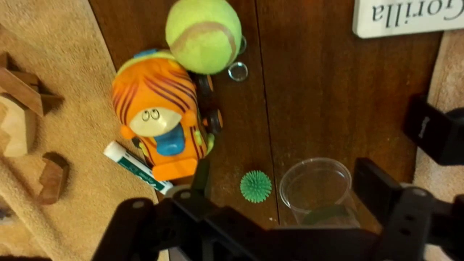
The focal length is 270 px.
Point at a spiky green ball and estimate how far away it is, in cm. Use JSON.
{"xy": [256, 186], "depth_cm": 32.6}
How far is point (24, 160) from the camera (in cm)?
31.1
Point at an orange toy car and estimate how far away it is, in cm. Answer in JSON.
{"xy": [152, 92], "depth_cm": 22.4}
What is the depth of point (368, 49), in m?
0.265
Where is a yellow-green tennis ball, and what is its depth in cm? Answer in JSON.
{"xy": [203, 38], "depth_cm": 19.4}
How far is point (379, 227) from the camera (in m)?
0.400
